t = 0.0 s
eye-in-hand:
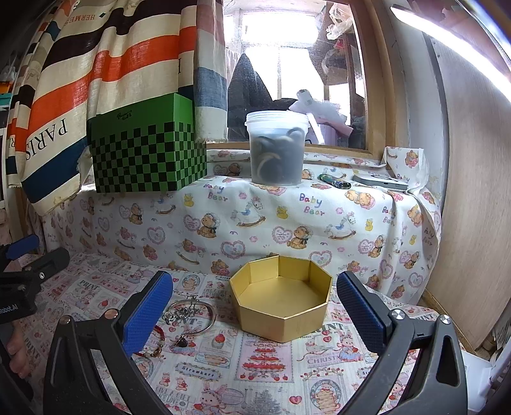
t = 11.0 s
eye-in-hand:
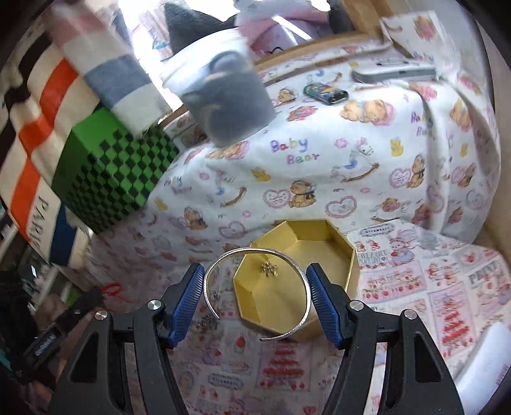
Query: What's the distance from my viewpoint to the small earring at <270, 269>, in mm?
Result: 227 mm
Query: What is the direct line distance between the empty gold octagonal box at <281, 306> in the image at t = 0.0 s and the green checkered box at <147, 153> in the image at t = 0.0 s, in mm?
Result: 270 mm
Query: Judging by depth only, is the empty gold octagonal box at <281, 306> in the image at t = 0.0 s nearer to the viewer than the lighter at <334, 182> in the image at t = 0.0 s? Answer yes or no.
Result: yes
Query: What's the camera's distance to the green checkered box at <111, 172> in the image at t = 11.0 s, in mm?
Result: 170 mm
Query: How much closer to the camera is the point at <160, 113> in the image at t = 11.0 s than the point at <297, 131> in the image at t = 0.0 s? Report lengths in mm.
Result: 43 mm
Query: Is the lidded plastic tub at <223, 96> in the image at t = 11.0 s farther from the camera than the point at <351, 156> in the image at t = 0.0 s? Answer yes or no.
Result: no
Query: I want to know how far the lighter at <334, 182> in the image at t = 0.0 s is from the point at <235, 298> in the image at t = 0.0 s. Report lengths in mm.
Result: 214 mm
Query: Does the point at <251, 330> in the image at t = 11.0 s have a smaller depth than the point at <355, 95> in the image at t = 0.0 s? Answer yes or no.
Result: yes
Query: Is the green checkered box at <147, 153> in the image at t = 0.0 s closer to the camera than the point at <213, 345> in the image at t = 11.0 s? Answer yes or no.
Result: no
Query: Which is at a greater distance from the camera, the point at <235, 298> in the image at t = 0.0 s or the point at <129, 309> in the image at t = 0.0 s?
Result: the point at <235, 298> in the image at t = 0.0 s
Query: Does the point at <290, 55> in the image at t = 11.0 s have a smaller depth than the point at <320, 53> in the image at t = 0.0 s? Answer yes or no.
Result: yes
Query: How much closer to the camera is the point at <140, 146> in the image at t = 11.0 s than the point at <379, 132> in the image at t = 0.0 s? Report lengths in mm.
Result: 138 mm
